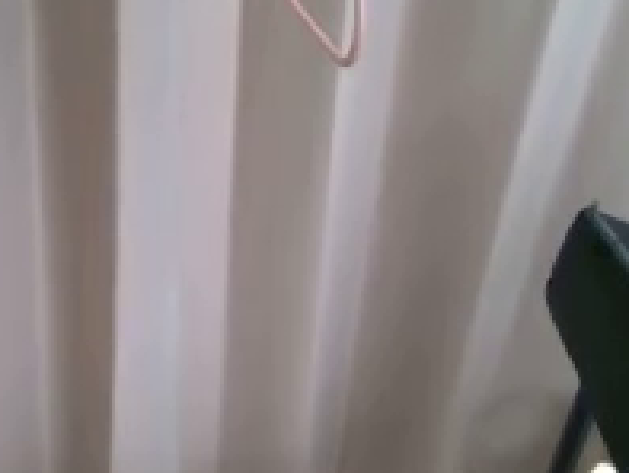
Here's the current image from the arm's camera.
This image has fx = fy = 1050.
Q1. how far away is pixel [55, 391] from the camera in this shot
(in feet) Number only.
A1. 3.9

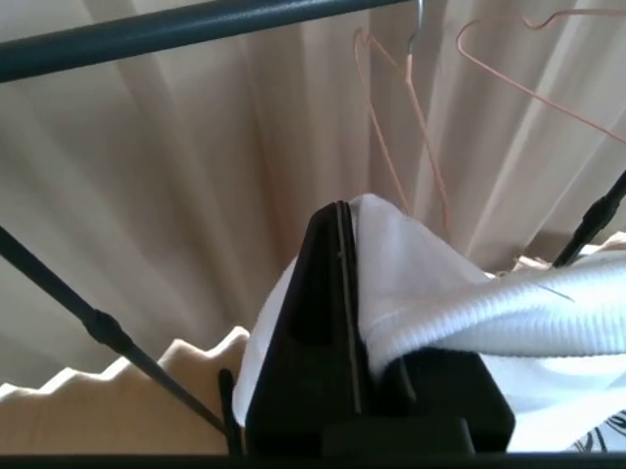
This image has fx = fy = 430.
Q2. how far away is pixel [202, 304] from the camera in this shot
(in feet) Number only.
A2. 3.8

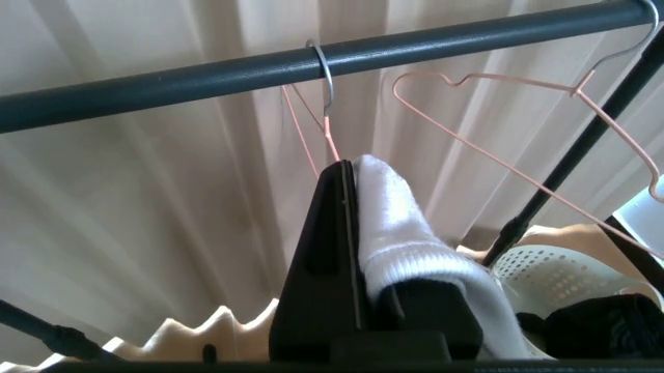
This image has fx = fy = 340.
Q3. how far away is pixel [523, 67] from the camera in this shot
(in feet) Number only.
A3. 2.4

